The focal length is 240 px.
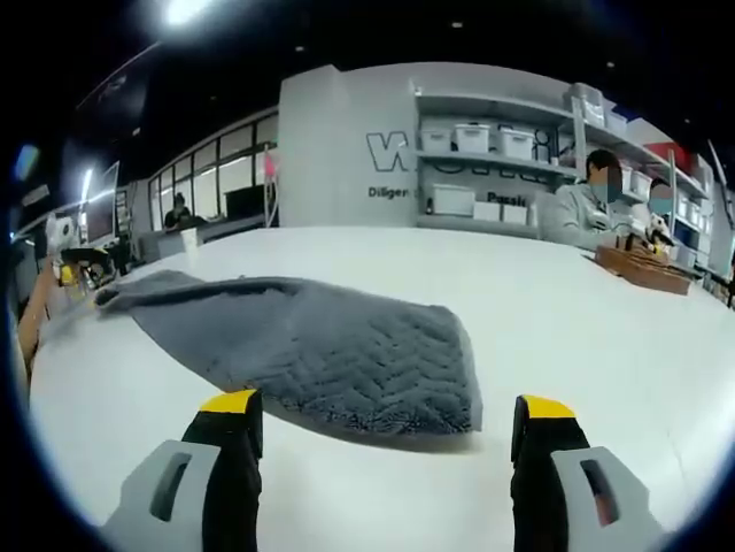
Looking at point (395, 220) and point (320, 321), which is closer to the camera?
point (320, 321)

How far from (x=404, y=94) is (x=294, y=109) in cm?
133.8

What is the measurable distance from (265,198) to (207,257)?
7.576 feet

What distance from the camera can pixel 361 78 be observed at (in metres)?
2.050

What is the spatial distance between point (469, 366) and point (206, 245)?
104.5 cm

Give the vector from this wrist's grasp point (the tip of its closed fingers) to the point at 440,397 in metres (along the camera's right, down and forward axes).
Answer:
(0.027, 0.014, 0.011)

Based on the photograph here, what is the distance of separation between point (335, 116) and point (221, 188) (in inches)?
104.07

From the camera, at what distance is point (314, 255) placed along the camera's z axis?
0.542m

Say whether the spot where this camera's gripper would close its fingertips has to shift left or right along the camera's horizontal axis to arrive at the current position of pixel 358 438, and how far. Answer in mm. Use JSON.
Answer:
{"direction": "left", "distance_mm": 24}

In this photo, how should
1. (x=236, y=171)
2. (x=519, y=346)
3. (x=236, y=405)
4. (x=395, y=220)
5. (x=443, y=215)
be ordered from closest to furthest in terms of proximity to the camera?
1. (x=236, y=405)
2. (x=519, y=346)
3. (x=443, y=215)
4. (x=395, y=220)
5. (x=236, y=171)

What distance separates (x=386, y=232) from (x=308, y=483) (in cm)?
79.0

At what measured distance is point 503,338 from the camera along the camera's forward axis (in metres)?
0.221

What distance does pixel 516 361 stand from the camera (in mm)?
185

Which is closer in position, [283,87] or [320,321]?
[320,321]

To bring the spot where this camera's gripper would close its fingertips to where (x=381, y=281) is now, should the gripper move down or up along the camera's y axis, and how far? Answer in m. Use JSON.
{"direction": "up", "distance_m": 0.064}

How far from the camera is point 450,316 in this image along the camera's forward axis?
0.252 metres

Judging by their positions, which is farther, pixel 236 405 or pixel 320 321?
pixel 320 321

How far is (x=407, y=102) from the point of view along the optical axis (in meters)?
2.098

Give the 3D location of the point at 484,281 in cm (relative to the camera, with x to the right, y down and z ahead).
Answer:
(17.3, -0.9, 37.9)

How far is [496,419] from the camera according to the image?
0.431 ft

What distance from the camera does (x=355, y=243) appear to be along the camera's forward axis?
66.8 cm

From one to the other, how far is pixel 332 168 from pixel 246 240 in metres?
2.098

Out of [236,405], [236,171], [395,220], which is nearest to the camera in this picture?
[236,405]

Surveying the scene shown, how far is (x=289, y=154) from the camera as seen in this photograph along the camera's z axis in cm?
250.3

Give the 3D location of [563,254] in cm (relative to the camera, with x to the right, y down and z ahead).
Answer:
(56.9, -9.8, 59.4)

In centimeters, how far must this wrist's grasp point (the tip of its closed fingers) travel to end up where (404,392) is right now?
3.1

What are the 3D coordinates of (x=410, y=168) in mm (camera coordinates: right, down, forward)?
(327, -1258, 2367)
